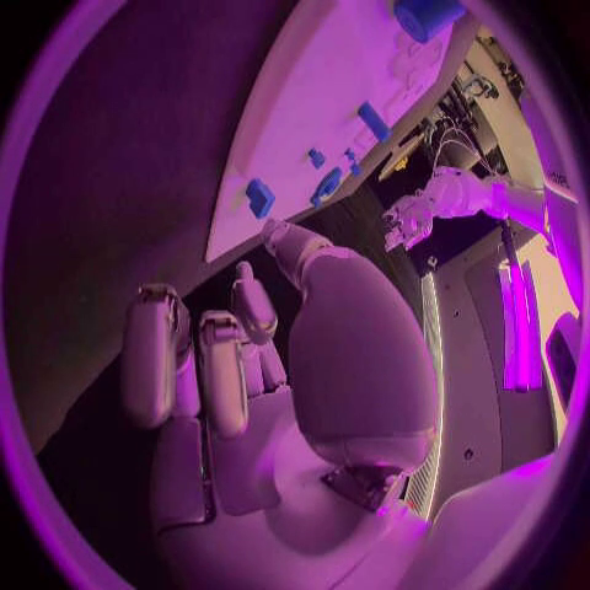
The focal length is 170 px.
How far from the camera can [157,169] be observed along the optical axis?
67 mm

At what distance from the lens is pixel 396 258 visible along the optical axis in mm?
1781

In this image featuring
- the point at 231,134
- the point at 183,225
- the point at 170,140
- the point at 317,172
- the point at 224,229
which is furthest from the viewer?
the point at 317,172

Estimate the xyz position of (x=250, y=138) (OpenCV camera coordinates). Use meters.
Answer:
(-0.026, -0.081, 0.088)

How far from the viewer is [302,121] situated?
0.096 m

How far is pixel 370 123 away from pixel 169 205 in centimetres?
19.1

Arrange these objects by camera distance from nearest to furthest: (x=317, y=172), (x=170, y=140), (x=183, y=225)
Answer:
(x=170, y=140)
(x=183, y=225)
(x=317, y=172)

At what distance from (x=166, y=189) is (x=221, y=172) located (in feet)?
0.147

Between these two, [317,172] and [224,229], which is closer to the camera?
[224,229]

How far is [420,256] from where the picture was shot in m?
2.370

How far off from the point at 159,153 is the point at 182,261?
0.110 metres

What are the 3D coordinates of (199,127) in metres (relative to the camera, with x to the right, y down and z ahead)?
(-0.052, -0.077, 0.069)

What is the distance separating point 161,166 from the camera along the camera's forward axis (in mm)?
68

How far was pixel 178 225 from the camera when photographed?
11.7 centimetres

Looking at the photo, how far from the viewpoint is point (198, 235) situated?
14.8 cm

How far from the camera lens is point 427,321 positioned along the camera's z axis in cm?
175.0

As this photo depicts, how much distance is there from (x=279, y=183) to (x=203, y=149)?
0.107m

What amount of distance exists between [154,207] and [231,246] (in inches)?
5.31

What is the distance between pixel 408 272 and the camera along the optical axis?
1967 millimetres

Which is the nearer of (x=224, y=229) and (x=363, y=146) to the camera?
(x=224, y=229)

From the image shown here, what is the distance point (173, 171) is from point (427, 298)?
293.0 centimetres

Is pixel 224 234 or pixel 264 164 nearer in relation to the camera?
pixel 264 164

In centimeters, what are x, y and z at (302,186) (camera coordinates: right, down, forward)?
(2.0, -13.3, 23.4)
